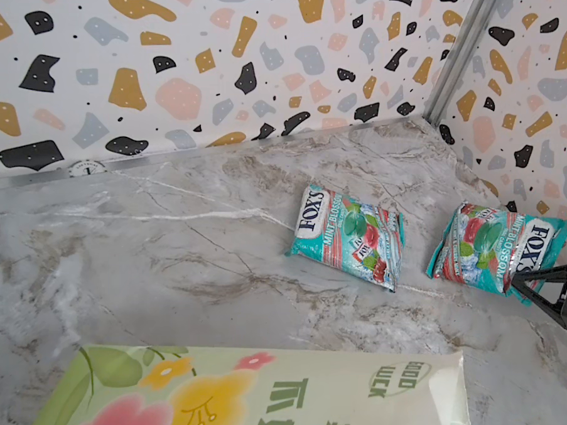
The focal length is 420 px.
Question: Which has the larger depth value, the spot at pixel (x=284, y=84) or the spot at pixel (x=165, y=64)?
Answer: The spot at pixel (x=284, y=84) is further away.

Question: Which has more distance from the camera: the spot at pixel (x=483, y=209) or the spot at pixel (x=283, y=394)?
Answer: Farther: the spot at pixel (x=483, y=209)

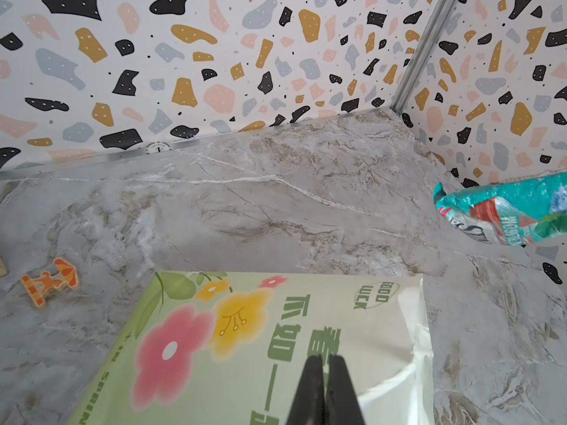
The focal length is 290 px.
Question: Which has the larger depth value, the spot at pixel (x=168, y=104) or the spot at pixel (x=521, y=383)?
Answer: The spot at pixel (x=168, y=104) is further away.

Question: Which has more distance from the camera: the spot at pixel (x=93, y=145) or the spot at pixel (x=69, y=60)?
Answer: Farther: the spot at pixel (x=93, y=145)

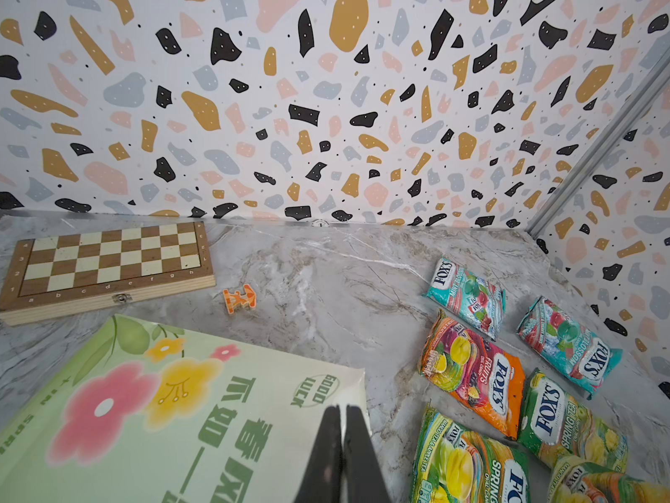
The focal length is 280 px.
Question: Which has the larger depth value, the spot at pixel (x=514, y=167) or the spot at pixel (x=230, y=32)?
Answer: The spot at pixel (x=514, y=167) is further away.

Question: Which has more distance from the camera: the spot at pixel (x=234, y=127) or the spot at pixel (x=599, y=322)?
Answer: Farther: the spot at pixel (x=599, y=322)

